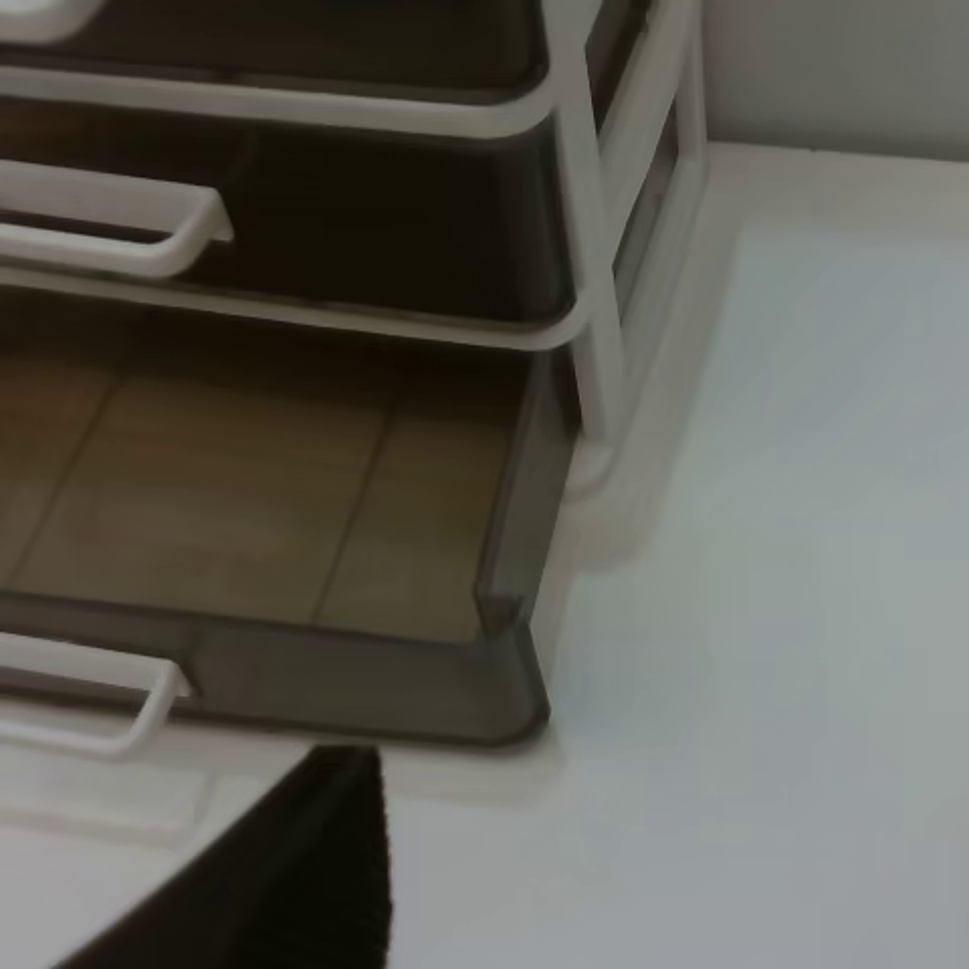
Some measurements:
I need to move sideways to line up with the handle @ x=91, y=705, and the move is 19.4 centimeters to the left.
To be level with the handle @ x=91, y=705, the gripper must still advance 28.6 centimeters.
